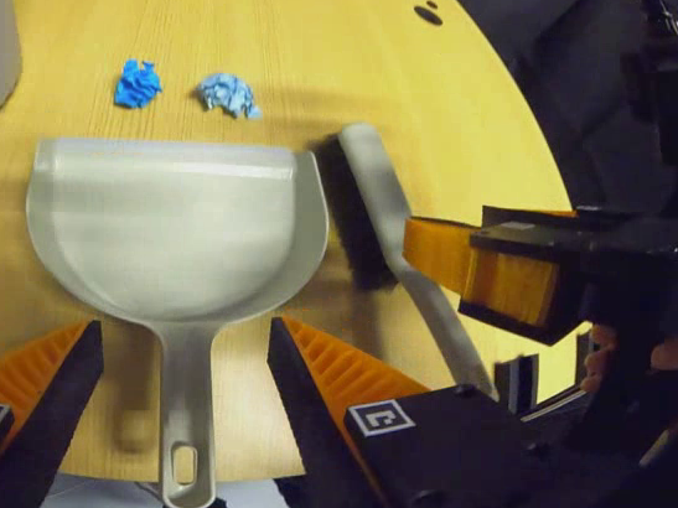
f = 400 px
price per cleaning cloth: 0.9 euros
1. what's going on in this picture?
a pale dustpan and a hand brush are on a light wooden table with two crumpled blue bits nearby, and black and orange gripper fingers reach in around them.
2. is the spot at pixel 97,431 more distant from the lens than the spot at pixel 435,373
no
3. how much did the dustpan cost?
can't tell from the photo
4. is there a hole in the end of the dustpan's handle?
yes, there is
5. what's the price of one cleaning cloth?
0.9 euros
